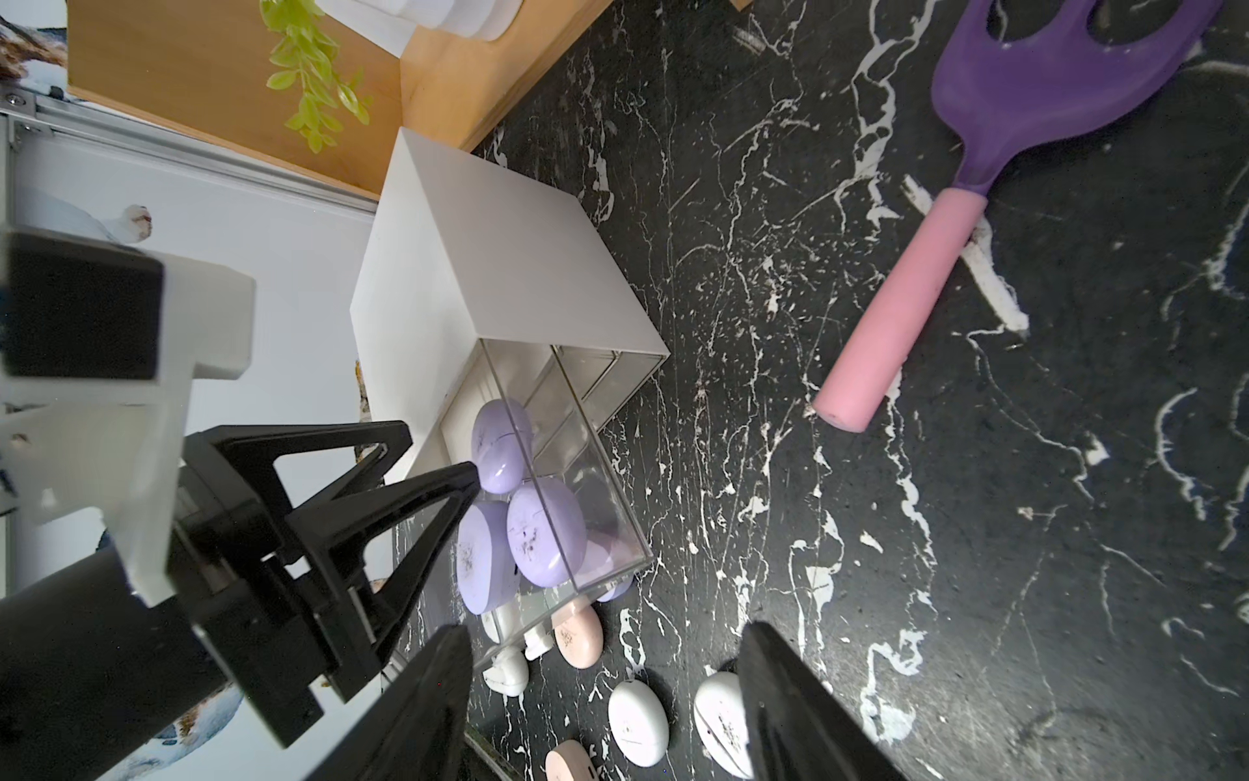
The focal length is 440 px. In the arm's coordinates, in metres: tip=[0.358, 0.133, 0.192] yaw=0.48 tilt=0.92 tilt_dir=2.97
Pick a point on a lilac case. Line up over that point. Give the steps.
Lilac case: pixel (531, 538)
Going straight down, the gripper lands at: (866, 516)
Offset right in the picture: about -0.107 m
Offset up in the picture: about -0.008 m
Picture right, in the arm's axes = (cos(yaw), sin(yaw)) = (cos(0.48), sin(0.48)) = (0.887, 0.462)
Picture up, in the arm's axes = (-sin(yaw), cos(yaw)) = (-0.462, 0.887)
Move = offset right * picture right + offset up * picture up = -0.107 * (0.887, 0.462) + (-0.008) * (-0.462, 0.887) = (-0.091, -0.057) m
New position = tip + move = (0.358, 0.133) + (-0.091, -0.057) = (0.267, 0.076) m
Length of the move = sqrt((-0.091)^2 + (-0.057)^2) = 0.107 m
Lined up before moving (within 0.02 m)? 0.107 >= 0.02, so no
